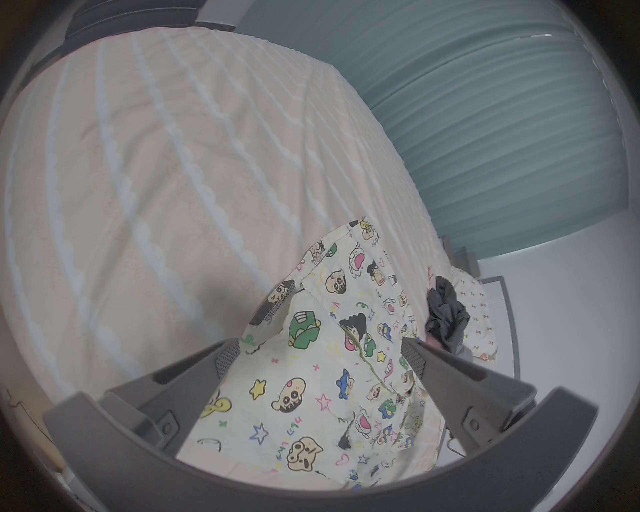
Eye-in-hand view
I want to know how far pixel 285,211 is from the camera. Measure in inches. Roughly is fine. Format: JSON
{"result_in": 9}
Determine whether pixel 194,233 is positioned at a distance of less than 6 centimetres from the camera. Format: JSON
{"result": false}
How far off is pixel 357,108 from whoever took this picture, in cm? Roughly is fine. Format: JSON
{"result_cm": 66}
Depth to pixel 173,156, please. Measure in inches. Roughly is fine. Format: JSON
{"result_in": 5}
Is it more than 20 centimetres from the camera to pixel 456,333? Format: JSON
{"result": true}
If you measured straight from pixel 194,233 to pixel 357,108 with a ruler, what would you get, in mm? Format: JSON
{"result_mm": 907}
